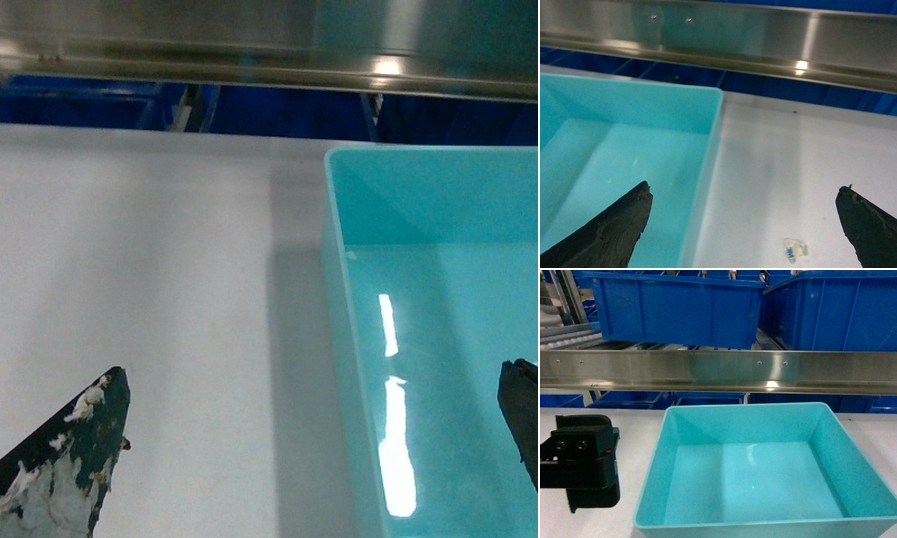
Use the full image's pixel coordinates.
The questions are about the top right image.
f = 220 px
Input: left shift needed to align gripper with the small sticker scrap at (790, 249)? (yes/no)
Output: no
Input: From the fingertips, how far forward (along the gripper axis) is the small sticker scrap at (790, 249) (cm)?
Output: 9.2
